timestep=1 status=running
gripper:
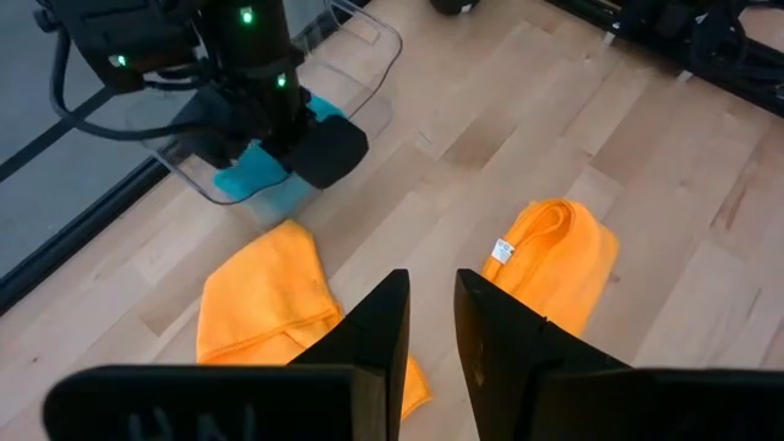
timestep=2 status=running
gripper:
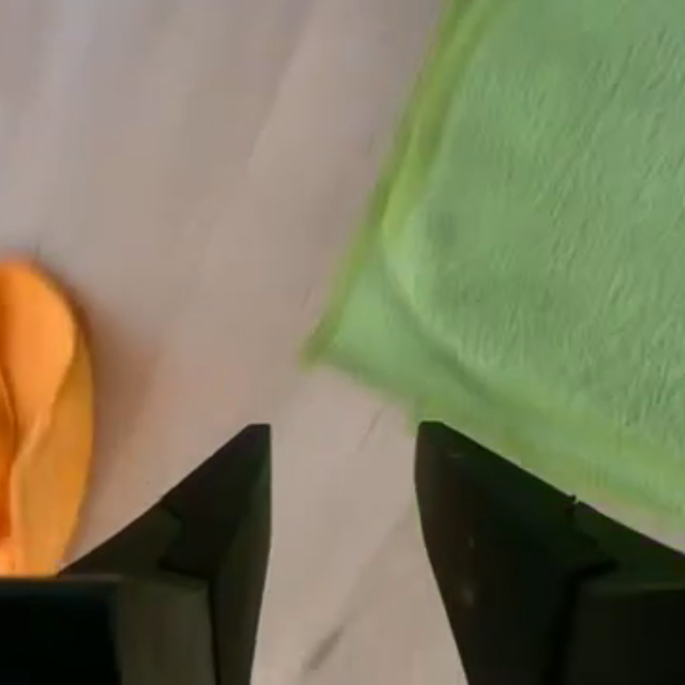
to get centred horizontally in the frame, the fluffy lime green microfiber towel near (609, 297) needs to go left.
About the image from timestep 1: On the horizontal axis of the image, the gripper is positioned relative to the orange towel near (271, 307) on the right.
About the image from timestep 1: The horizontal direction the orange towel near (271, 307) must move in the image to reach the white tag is right.
